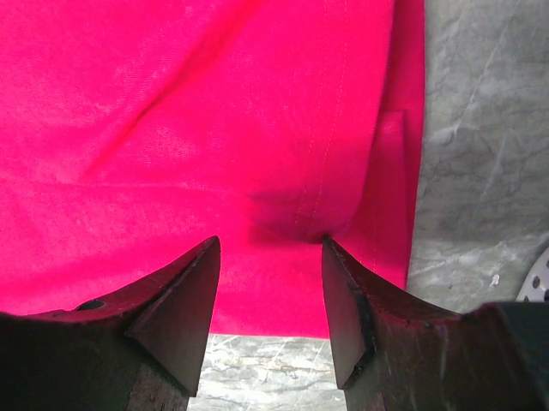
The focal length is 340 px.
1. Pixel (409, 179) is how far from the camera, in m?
Approximately 0.152 metres.
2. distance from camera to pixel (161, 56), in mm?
Approximately 141 millimetres.
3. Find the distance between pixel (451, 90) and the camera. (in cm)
Approximately 13.8 centimetres.
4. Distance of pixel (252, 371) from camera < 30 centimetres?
Yes.
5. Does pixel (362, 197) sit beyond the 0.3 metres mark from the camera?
No.
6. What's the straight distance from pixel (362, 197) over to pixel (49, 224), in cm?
Approximately 17.3 centimetres.
